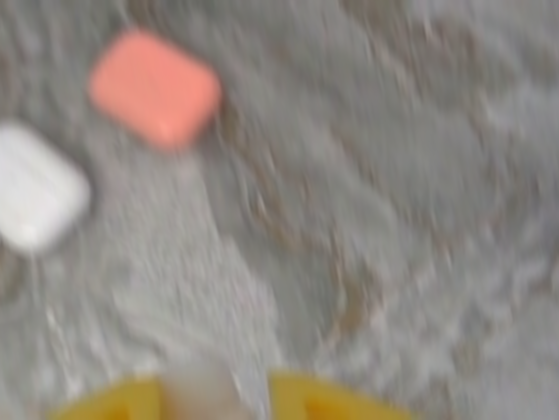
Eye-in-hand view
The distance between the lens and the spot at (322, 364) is 30.4 cm.
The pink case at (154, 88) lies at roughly 31.6 cm from the camera.
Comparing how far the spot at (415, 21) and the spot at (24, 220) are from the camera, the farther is the spot at (415, 21).
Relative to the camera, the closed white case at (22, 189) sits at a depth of 30.2 cm.
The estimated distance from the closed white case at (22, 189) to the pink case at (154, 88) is 7.3 cm.
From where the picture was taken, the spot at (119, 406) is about 8.3 cm away.
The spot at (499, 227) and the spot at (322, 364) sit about 9.7 cm from each other.
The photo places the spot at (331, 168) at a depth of 32.7 cm.
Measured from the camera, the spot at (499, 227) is 32.0 cm away.
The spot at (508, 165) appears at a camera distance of 32.8 cm.
